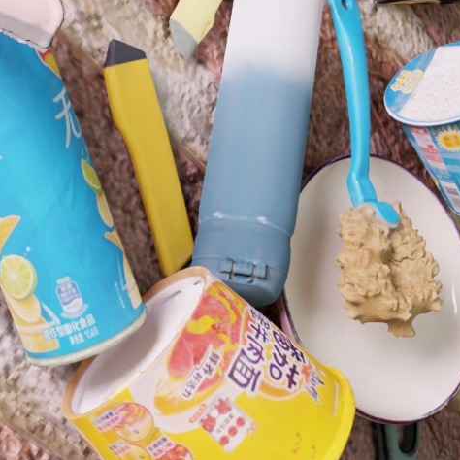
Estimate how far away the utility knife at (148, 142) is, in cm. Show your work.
Opposite edges: (116, 40), (179, 270)
Real size across the line of sight ≈ 15.0 cm
Size in pixels = sqrt((179 - 116)^2 + (270 - 40)^2) = 238 px
Focal length ≈ 890 px
Depth = focal length * real size / size in pixels = 890 * 15.0 / 238 = 56.1 cm
